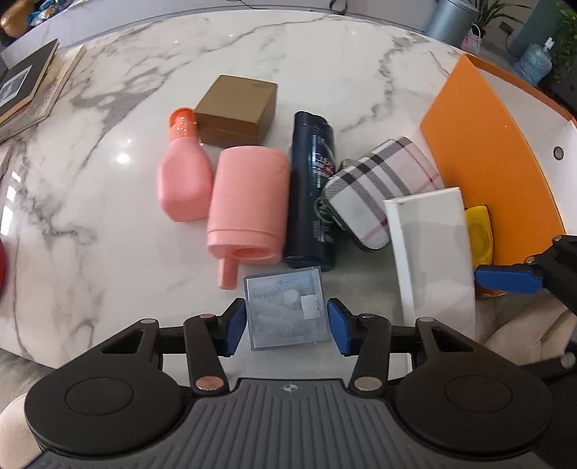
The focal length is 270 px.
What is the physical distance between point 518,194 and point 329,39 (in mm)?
353

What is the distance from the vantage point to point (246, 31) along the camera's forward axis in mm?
325

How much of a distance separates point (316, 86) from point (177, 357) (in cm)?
31.4

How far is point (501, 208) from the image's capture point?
6.80 inches

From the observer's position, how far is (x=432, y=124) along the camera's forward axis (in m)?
0.249

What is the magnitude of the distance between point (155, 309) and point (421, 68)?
1.590 ft

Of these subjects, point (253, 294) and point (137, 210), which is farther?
point (137, 210)

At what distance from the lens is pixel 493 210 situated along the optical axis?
18.4 centimetres

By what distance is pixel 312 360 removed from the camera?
0.186m

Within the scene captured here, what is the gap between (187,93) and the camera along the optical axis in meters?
0.265

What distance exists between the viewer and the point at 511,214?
0.162 m

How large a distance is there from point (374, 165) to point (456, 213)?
7.0cm

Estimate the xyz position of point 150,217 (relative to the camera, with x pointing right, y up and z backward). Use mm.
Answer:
(-121, 20, -211)

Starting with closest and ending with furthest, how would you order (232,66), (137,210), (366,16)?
(137,210)
(232,66)
(366,16)

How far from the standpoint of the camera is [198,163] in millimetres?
182

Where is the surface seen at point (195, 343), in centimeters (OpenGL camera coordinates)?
(-3.1, -3.4, -8.0)

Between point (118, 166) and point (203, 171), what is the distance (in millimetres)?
124

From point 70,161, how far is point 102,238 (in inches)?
4.95

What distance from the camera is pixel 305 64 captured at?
0.984 ft

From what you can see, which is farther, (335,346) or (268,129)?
(268,129)

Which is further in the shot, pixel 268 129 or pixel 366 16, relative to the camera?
pixel 366 16

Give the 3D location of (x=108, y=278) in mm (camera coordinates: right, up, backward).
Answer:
(-154, -32, -190)

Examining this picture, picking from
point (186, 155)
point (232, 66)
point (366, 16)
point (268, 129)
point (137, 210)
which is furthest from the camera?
point (366, 16)
